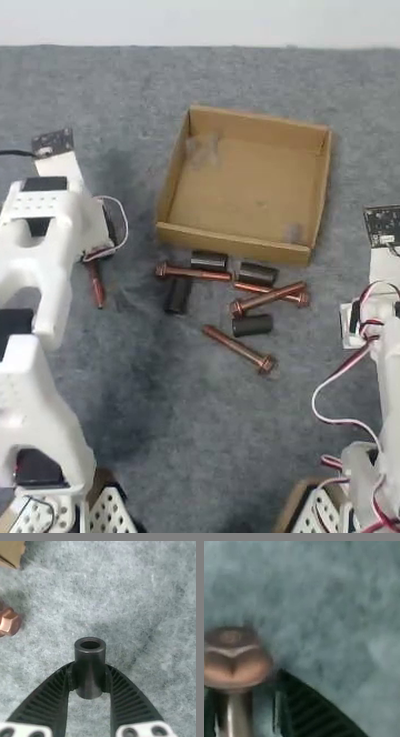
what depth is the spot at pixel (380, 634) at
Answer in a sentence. The camera sees the spot at pixel (380, 634) at a depth of 4.9 inches.
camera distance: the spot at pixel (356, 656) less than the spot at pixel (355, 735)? No
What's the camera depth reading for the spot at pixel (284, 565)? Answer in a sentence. The spot at pixel (284, 565) appears at a camera distance of 4.5 inches.
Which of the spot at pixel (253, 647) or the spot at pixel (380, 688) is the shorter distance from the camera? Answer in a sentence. For the spot at pixel (253, 647) versus the spot at pixel (380, 688), closer to the camera is the spot at pixel (253, 647).
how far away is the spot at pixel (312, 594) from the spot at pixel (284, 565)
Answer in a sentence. The distance of the spot at pixel (284, 565) from the spot at pixel (312, 594) is about 0.4 inches.
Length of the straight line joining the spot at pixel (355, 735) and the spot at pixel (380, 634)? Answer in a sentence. The spot at pixel (355, 735) and the spot at pixel (380, 634) are 1.4 inches apart.
